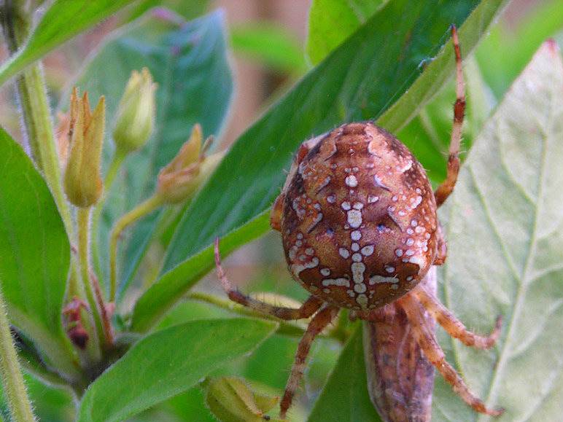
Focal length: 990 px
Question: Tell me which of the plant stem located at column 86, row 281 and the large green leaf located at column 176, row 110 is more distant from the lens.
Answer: Of the plant stem located at column 86, row 281 and the large green leaf located at column 176, row 110, the one with the larger depth is the large green leaf.

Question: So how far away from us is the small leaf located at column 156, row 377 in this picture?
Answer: The camera sees the small leaf located at column 156, row 377 at a depth of 5.6cm.

